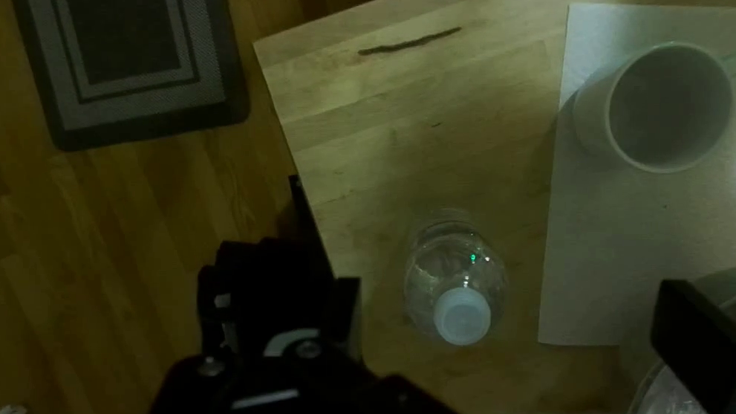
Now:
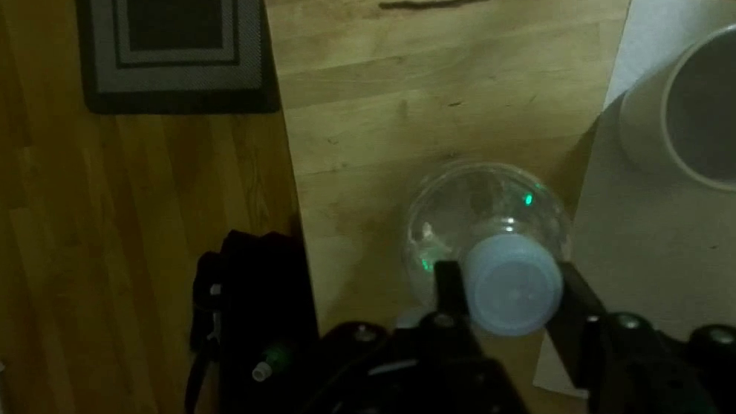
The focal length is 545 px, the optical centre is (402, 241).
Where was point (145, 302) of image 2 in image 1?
[152, 323]
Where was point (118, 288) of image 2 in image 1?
[123, 314]
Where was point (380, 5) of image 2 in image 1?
[360, 52]
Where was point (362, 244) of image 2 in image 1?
[377, 253]
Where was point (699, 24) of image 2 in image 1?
[625, 29]
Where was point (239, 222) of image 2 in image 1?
[228, 232]
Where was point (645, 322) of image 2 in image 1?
on the gripper
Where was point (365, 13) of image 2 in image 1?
[348, 60]
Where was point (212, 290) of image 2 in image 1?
[218, 303]
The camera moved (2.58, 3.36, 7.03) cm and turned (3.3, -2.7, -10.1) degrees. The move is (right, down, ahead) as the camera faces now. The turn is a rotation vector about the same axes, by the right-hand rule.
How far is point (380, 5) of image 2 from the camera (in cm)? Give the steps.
In image 1: (360, 52)
Lens distortion: small
Without the rotation = (360, 52) rotated by (-3.3, 2.7, 10.1) degrees = (417, 84)
Disparity in y = 84 - 5 = 79 px
Pixels from centre = 84 - 241 = -157 px
Depth = (focal length * move down - pixels from centre * move ahead) / disparity = (545 * 3.36 - (-157) * 7.03) / 79 = (1831.2 - (-1103.71)) / 79 = 2934.91 / 79 = 37.2 cm
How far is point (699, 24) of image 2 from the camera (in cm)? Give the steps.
In image 1: (625, 29)
Lens distortion: small
Without the rotation = (625, 29) rotated by (-3.3, 2.7, 10.1) degrees = (682, 104)
Disparity in y = 104 - 24 = 80 px
Pixels from centre = 104 - 241 = -137 px
Depth = (focal length * move down - pixels from centre * move ahead) / disparity = (545 * 3.36 - (-137) * 7.03) / 80 = (1831.2 - (-963.11)) / 80 = 2794.31 / 80 = 34.9 cm
